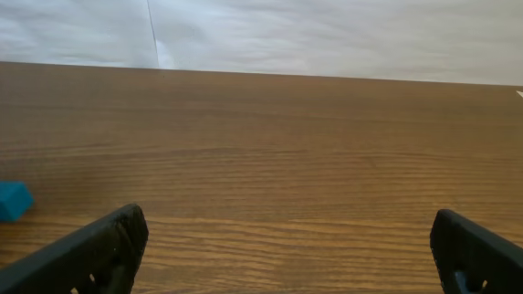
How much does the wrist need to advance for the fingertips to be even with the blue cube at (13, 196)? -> 14.2 centimetres.
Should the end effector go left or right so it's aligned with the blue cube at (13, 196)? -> Left.
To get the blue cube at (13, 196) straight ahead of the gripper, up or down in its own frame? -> Down.
